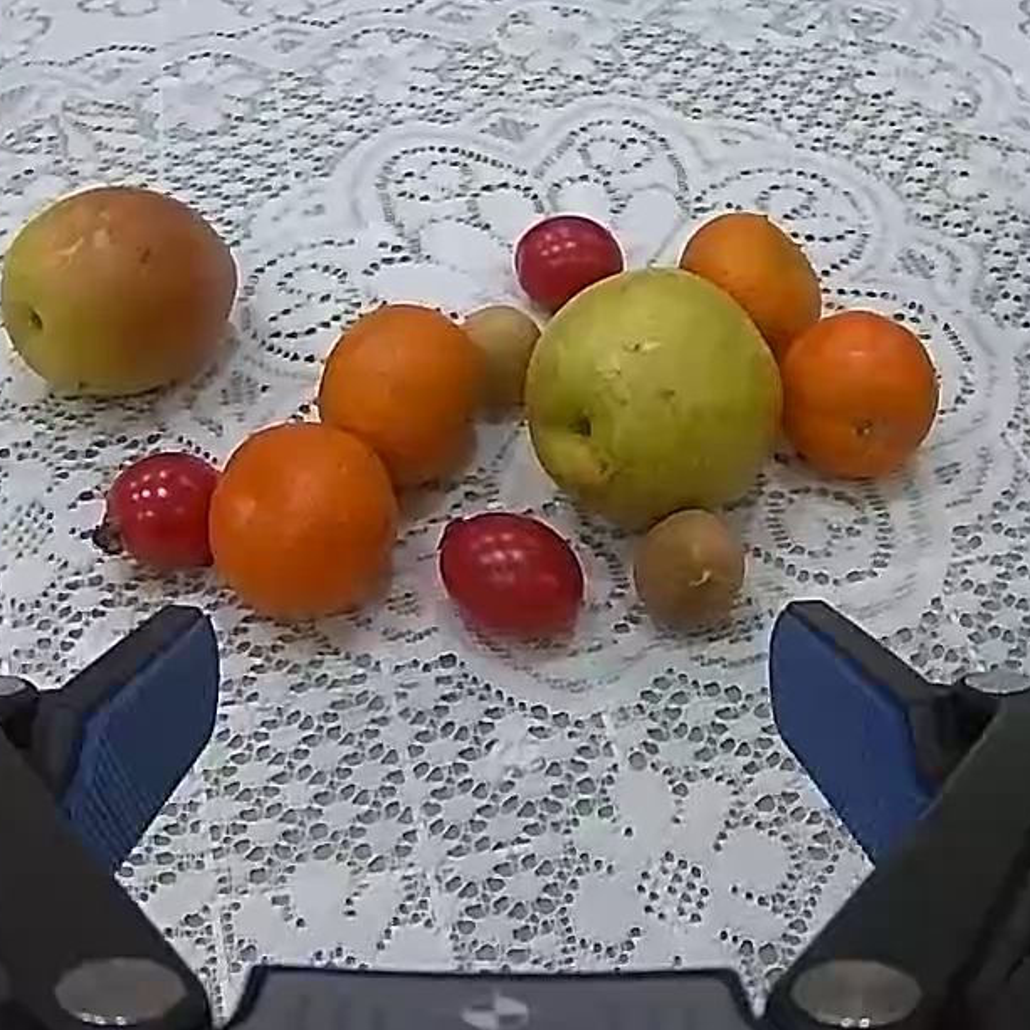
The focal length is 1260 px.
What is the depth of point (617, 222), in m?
0.420
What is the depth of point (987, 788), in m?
0.083
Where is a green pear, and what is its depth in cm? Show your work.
Pixel: (649, 385)
Endpoints: (529, 432), (774, 360)
Span in pixels = √((774 − 529)² + (432 − 360)²) = 255 px
Real span ≈ 6.2 cm
Depth = focal length × real span ÷ span in pixels = 1260 × 6.2 ÷ 255 = 30.6 cm
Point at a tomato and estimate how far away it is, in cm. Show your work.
Pixel: (518, 583)
Endpoints: (441, 576), (582, 576)
Span in pixels = 582 − 441 = 141 px
Real span ≈ 3.3 cm
Depth = focal length × real span ÷ span in pixels = 1260 × 3.3 ÷ 141 = 29.5 cm
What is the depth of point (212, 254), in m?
0.348
